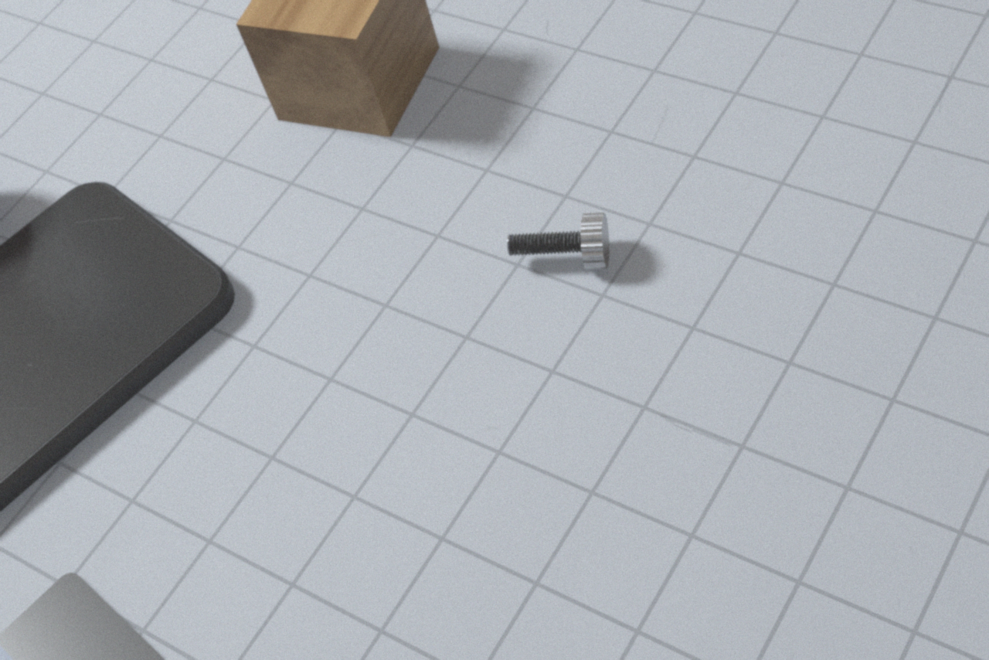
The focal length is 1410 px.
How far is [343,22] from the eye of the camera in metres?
0.39

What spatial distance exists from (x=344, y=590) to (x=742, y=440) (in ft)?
0.32

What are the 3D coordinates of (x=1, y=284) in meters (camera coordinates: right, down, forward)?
(-0.137, -0.013, 0.394)

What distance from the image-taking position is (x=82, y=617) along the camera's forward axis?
333 mm

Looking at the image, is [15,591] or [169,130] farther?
[169,130]

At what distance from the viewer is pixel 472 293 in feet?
1.22

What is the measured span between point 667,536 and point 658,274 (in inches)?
2.96

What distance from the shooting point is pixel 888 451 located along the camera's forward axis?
32.0cm

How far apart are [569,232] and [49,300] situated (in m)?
0.14

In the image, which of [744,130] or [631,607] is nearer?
[631,607]

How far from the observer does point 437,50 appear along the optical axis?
0.43 metres

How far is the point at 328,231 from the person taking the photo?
1.290ft

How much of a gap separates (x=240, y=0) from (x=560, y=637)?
252 millimetres

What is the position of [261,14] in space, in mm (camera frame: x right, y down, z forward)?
(-65, -88, 395)

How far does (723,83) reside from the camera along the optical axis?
0.40 metres

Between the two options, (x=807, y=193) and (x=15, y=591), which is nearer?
(x=15, y=591)

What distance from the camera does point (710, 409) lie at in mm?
335
